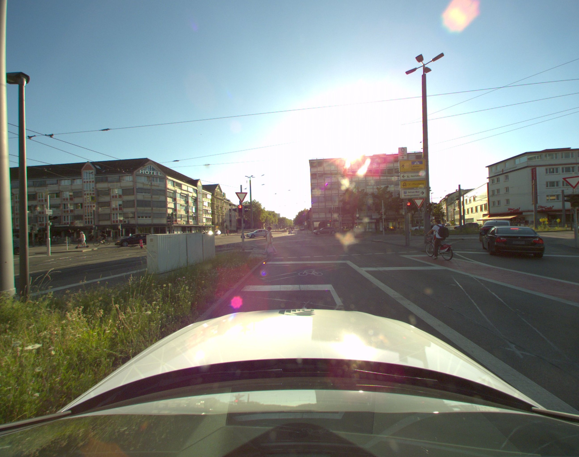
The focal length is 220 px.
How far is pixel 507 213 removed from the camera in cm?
5069

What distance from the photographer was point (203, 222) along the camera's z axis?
77.2 meters

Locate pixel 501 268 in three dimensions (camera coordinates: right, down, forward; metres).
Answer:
(7.06, 1.39, 7.36)

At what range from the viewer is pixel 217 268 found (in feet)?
23.3

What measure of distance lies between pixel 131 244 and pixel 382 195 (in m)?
47.5

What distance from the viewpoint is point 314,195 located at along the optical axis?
191 feet

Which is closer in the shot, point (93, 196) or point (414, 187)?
point (414, 187)

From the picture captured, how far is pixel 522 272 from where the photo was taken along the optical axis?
682 cm

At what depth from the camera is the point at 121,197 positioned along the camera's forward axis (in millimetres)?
52983

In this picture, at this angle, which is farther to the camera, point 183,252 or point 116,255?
point 116,255

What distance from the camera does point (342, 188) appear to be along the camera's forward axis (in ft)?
204

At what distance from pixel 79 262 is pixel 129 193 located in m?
50.5

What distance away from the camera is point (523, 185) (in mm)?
47187

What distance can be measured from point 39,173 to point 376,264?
88.6 metres

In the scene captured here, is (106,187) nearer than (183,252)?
No

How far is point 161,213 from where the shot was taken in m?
55.7

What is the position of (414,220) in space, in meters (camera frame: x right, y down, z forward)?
(28.77, -1.58, 51.47)

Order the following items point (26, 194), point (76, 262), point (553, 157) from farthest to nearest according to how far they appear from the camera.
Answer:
point (26, 194), point (553, 157), point (76, 262)

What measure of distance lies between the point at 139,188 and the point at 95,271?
178ft

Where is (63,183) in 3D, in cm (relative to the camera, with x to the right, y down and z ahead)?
(-5783, -1081, 5437)

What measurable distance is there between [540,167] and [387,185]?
101ft

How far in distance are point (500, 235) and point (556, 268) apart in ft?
8.98

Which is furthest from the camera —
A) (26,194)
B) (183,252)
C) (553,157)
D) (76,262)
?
(26,194)
